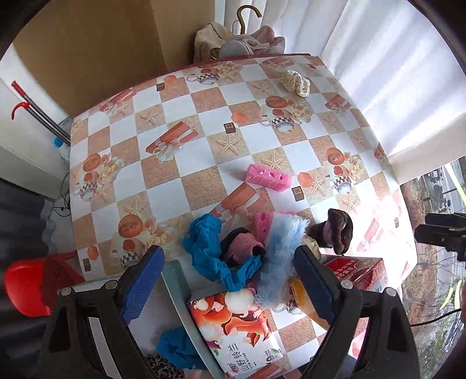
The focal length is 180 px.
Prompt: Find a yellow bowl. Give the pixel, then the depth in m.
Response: Not in frame

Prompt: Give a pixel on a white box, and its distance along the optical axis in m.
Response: [178, 287], 0.207m

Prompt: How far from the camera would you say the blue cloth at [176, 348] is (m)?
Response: 0.193m

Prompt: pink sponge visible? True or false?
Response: True

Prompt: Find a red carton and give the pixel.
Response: [358, 271]

